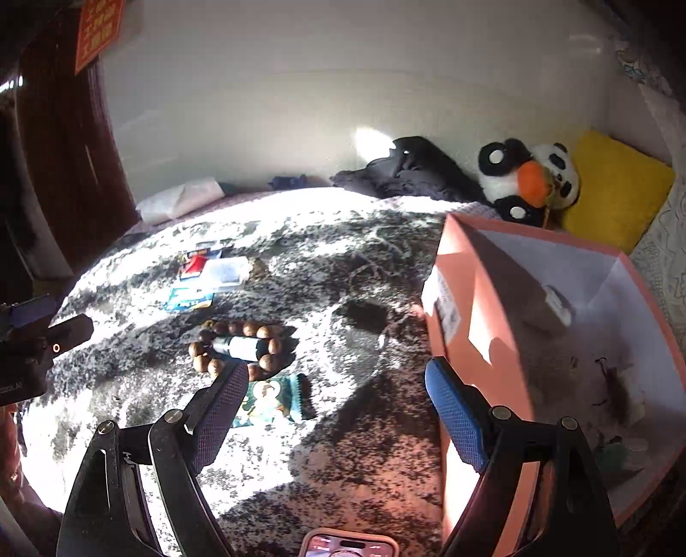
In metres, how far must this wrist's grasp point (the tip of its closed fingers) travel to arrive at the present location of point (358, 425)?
0.13

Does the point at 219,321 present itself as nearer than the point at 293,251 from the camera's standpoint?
Yes

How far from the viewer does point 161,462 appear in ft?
0.16

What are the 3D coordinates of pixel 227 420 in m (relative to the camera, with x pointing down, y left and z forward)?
(0.049, 0.041, 0.084)

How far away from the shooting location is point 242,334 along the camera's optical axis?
29.4cm

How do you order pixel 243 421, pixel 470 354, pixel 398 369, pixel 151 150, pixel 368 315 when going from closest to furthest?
pixel 470 354 < pixel 243 421 < pixel 398 369 < pixel 368 315 < pixel 151 150

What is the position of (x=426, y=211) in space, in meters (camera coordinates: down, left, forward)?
(-0.163, -0.186, 0.506)

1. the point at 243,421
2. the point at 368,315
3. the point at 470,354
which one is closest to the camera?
the point at 470,354

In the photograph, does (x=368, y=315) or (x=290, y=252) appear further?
(x=290, y=252)

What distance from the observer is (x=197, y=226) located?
50.5cm

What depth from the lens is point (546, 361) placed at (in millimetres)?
210

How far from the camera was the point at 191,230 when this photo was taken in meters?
0.50

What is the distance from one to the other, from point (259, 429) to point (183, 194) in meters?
0.57

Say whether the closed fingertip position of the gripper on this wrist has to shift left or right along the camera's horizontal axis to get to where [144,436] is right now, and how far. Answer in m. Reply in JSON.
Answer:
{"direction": "left", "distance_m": 0.063}

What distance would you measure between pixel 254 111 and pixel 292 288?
533mm

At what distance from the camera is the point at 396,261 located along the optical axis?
388 mm

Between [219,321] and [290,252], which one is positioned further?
[290,252]

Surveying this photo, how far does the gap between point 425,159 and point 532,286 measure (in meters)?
0.41

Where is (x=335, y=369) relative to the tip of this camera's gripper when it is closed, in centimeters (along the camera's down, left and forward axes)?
(4.6, 0.2, 13.8)

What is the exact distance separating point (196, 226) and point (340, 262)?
0.35m

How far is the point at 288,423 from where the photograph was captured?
0.22 meters

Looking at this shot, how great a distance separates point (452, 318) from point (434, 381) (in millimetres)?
147

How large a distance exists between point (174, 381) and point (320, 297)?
0.21 metres

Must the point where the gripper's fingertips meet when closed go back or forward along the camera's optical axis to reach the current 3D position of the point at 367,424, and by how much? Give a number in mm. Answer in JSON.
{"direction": "forward", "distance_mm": 91}

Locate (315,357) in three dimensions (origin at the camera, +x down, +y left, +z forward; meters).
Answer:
(0.073, 0.022, 0.278)

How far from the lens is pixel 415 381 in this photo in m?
0.25

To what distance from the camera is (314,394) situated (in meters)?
0.25
